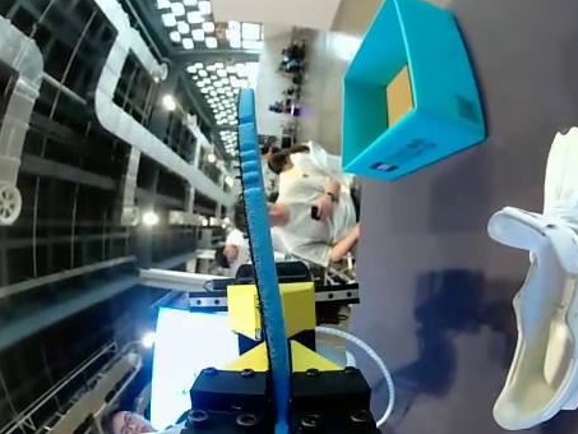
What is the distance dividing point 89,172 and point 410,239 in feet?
19.612

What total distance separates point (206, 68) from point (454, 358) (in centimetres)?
834.5

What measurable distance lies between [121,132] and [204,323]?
523.9 cm

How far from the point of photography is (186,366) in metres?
1.568

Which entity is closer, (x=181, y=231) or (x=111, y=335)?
(x=111, y=335)

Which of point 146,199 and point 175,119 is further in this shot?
point 175,119

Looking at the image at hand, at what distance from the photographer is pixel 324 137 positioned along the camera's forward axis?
4627mm

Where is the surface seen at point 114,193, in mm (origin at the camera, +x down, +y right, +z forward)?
(-653, -4092, 5357)

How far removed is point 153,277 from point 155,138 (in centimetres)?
369.4

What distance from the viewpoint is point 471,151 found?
0.366 metres

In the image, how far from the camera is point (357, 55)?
57.1 centimetres

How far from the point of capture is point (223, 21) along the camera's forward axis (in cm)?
486.4

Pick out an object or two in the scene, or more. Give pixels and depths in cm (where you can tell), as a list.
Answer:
- teal shoebox [417,91]: 31.2 cm
- white shoe [564,300]
- insole [255,209]

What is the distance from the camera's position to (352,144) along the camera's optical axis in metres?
0.679

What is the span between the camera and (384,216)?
2.321 feet

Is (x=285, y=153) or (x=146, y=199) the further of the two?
(x=146, y=199)

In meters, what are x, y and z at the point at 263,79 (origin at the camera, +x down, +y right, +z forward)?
(-3.780, -0.668, 6.674)

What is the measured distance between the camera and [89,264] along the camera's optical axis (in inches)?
184.15
